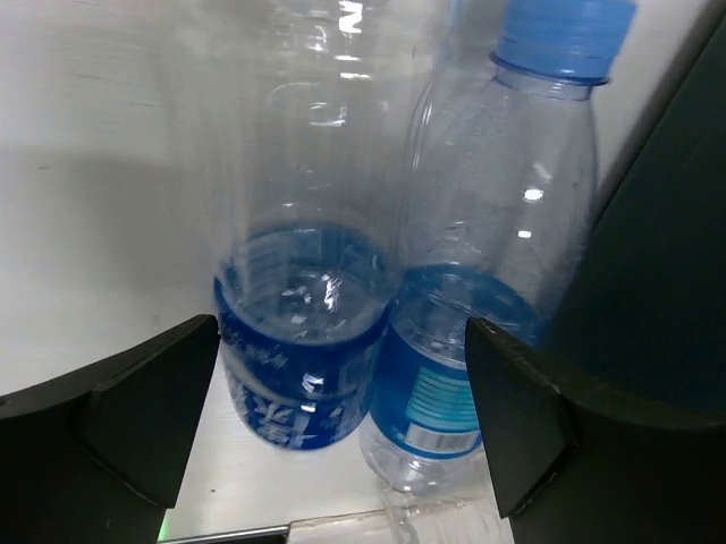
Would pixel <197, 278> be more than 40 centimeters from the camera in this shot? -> no
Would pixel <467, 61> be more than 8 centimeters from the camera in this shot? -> yes
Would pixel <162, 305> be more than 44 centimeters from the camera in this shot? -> no
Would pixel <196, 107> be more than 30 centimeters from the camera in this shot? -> no
